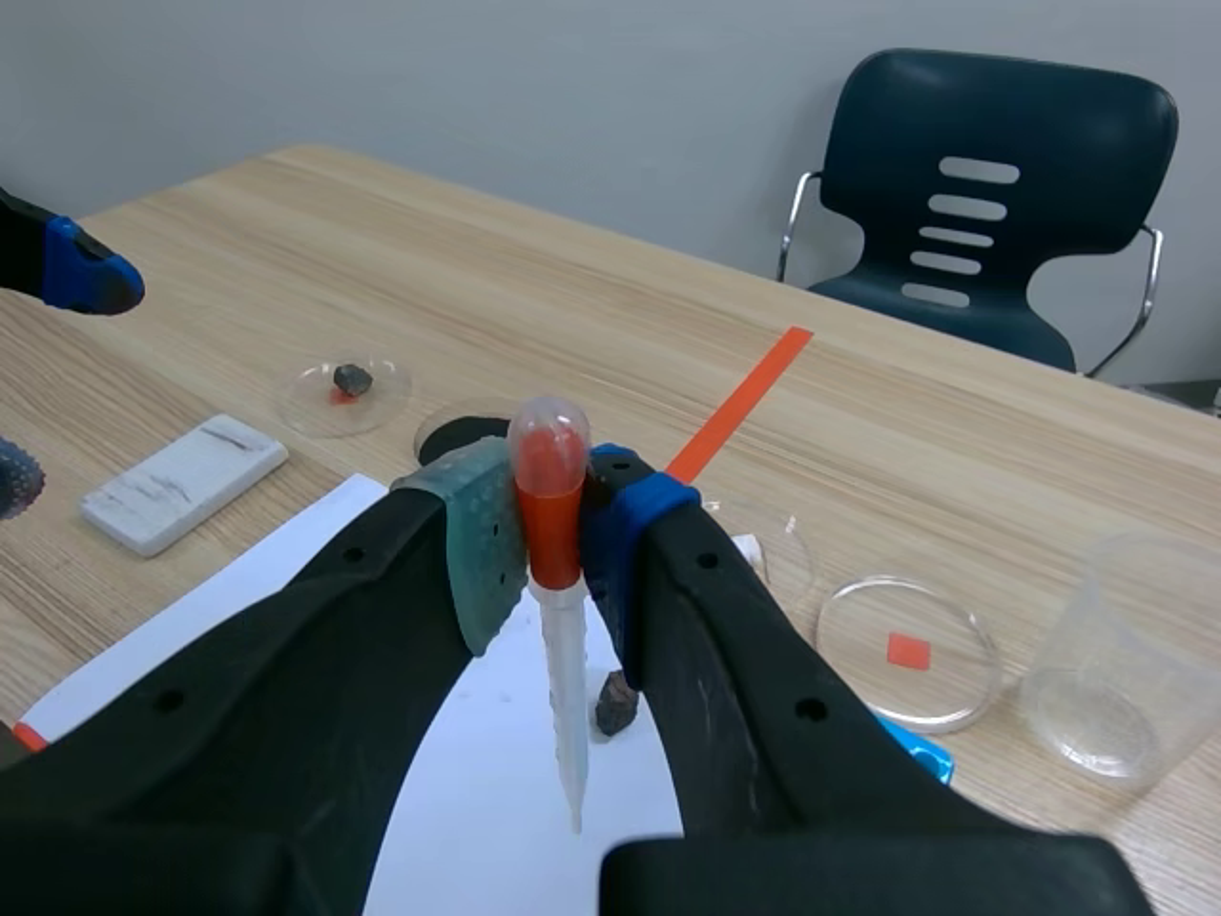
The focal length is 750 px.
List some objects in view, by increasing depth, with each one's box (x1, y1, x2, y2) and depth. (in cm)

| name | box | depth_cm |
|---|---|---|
| blue plastic object | [580, 445, 700, 689] | 10.1 |
| blue plastic object | [40, 216, 145, 315] | 24.0 |
| blue plastic object | [878, 718, 954, 784] | 26.9 |
| clear plastic cup | [1021, 534, 1221, 788] | 30.8 |
| white paper sheet | [23, 477, 681, 916] | 31.5 |
| dark rock | [595, 670, 639, 737] | 34.0 |
| clear petri dish | [815, 574, 1002, 735] | 38.3 |
| white marble eraser | [82, 414, 288, 557] | 42.7 |
| clear petri dish | [702, 500, 815, 614] | 43.0 |
| clear petri dish | [414, 397, 521, 466] | 51.0 |
| clear petri dish | [280, 353, 412, 439] | 52.1 |
| dark rock | [332, 364, 374, 397] | 52.6 |
| blue plastic object | [811, 50, 1179, 370] | 110.3 |

